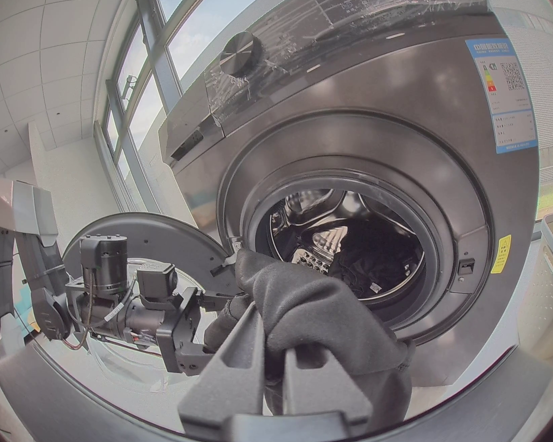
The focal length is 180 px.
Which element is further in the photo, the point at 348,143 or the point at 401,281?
the point at 401,281

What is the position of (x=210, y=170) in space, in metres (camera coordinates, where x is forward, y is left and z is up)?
(0.290, 0.116, 0.088)

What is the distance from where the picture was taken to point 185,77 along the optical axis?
0.983 metres

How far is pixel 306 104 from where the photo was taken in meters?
0.165

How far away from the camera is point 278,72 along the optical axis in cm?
15.4

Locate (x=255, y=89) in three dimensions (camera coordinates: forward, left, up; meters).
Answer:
(0.176, 0.025, 0.158)

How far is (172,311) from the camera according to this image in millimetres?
153

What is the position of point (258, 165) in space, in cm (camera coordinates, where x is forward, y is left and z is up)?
(24.2, 2.6, 8.0)

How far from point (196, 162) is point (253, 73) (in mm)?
196

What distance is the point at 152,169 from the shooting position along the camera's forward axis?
1.870m

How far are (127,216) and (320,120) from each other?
35.7 cm

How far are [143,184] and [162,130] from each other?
8.031 feet

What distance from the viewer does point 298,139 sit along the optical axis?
0.639ft

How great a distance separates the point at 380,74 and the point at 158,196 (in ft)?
8.272

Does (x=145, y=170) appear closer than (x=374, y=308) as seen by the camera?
No

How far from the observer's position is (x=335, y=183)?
7.80 inches

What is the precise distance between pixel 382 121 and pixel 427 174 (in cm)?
7.2

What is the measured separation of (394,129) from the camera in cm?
13.9

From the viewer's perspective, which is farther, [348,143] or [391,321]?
[391,321]

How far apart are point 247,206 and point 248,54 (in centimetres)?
22.2

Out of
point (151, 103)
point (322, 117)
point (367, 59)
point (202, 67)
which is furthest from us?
point (151, 103)

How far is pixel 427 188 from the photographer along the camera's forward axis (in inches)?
5.94

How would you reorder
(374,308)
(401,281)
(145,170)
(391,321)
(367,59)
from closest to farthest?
(367,59) → (391,321) → (374,308) → (401,281) → (145,170)
